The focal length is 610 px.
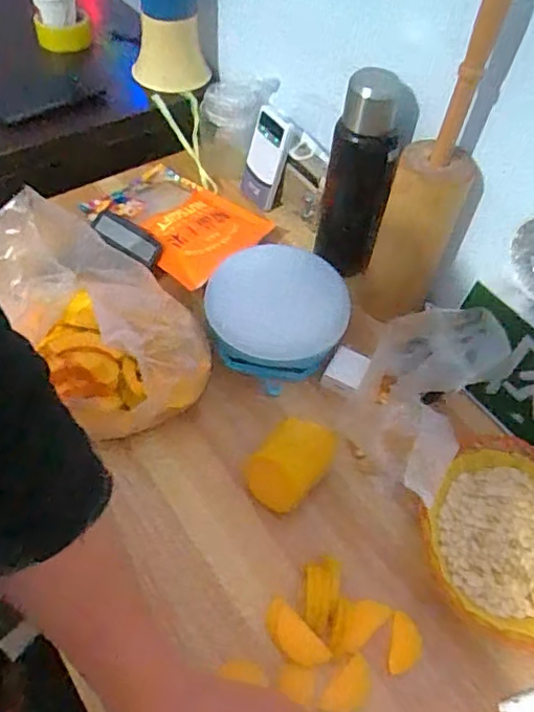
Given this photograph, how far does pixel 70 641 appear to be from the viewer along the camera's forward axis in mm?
436

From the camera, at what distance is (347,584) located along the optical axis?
2.052 feet

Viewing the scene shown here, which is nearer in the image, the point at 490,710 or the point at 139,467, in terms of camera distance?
the point at 490,710

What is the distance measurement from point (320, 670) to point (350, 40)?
763mm

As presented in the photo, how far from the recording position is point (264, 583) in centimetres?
62.3

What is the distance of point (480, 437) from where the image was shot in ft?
2.339

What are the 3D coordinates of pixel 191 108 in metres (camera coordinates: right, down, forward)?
(-0.126, -0.410, 0.979)

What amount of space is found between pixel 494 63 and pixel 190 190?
1.716 ft

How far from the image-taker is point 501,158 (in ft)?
2.177

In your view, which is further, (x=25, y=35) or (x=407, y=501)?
(x=25, y=35)

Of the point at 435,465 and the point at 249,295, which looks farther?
the point at 249,295

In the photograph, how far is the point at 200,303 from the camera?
81.3 centimetres

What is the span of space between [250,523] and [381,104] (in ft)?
1.590

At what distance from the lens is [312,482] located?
0.689 metres

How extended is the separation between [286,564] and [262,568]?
25 millimetres

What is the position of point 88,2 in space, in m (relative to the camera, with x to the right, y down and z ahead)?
(-0.393, -0.777, 1.289)

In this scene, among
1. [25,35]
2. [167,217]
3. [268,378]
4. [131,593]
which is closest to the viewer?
[131,593]

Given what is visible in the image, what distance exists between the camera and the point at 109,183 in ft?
3.193

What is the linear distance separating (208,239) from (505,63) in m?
0.450

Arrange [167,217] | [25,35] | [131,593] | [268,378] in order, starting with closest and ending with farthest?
[131,593], [268,378], [167,217], [25,35]

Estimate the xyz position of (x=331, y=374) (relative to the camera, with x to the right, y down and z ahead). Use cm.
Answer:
(8.1, 2.2, 76.2)

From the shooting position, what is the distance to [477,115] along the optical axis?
0.642 meters

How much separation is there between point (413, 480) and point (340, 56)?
0.615 m
